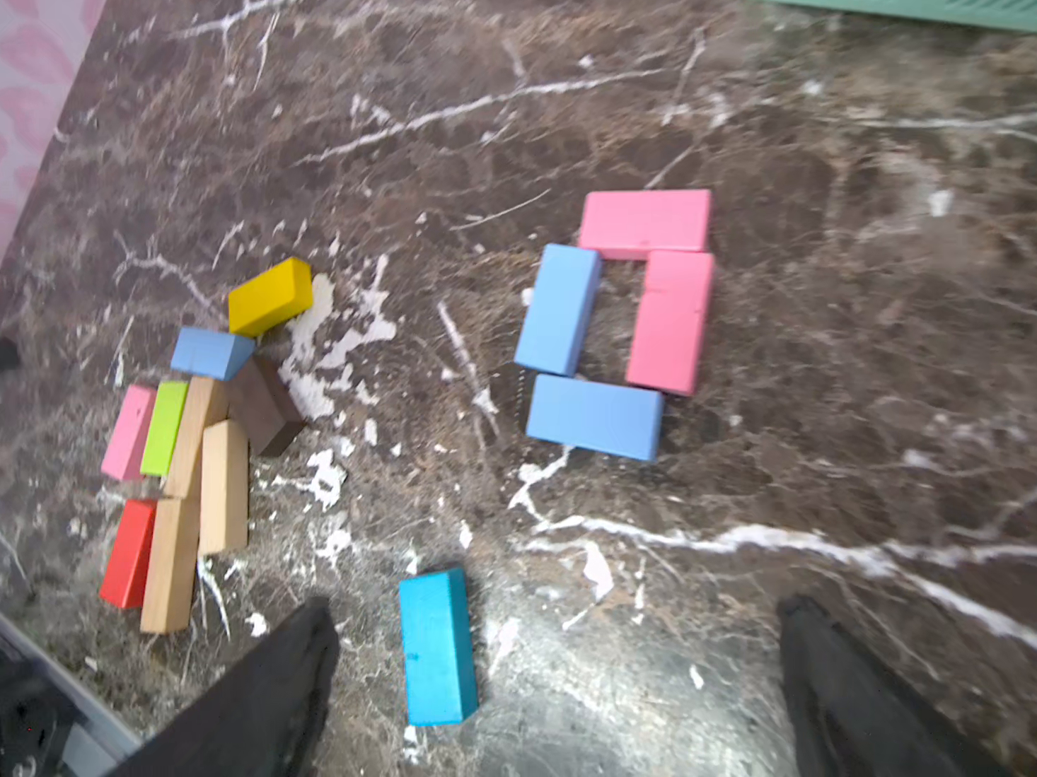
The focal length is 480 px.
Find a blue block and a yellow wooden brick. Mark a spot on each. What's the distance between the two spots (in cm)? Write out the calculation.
Blue block: at (434, 616), depth ≈ 22.9 cm
Yellow wooden brick: at (274, 295), depth ≈ 31.8 cm
Difference in the image plane ≈ 20.2 cm
Depth difference = 31.8 - 22.9 = 8.9 cm
Distance = sqrt(difference in the image plane^2 + depth difference^2) = sqrt(20.2^2 + 8.9^2) = 22.1 cm
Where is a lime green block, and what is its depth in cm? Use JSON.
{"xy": [170, 398], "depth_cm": 33.5}
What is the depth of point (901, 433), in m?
0.189
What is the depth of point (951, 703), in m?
0.167
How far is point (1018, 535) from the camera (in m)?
0.170
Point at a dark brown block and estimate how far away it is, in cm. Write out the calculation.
Pixel: (264, 410)
Edge pixels: (241, 368), (284, 449)
Apparent span = sqrt((284 - 241)^2 + (449 - 368)^2) = 92 px
Real span ≈ 6.1 cm
Distance = focal length * real span / apparent span = 480 * 6.1 / 92 = 31.8 cm
